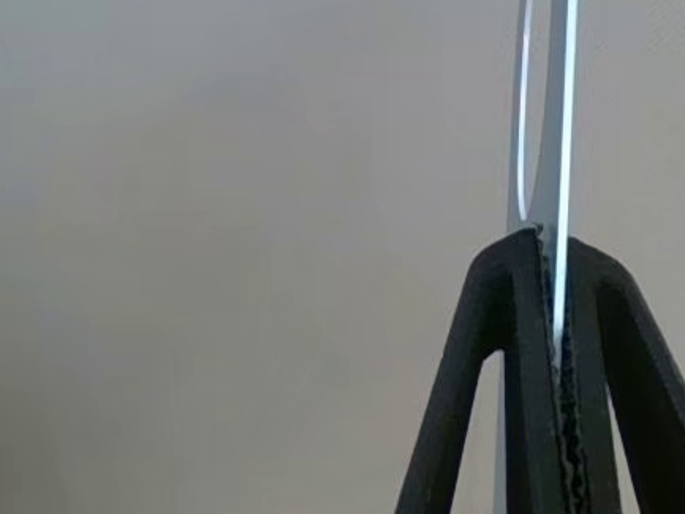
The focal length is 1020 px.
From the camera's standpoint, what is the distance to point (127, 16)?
38.7 cm

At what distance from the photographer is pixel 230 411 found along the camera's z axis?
487 millimetres

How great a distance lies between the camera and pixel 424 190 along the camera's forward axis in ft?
1.100

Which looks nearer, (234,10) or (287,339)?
(234,10)

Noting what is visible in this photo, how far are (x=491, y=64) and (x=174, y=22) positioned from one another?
13.1 centimetres

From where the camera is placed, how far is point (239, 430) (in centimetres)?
49.2

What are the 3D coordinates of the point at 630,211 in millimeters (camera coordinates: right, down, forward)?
(83, -13, 287)

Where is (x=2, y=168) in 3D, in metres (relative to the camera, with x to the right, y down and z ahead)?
(-0.157, -0.040, 0.497)

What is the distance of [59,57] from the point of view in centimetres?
42.5

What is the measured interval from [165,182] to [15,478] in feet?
1.160

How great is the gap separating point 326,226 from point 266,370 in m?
0.100

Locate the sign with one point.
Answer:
(556,35)

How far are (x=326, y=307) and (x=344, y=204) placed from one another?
0.177ft

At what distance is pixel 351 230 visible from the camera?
368 mm

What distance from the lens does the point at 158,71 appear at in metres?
0.391

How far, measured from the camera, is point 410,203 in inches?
13.48
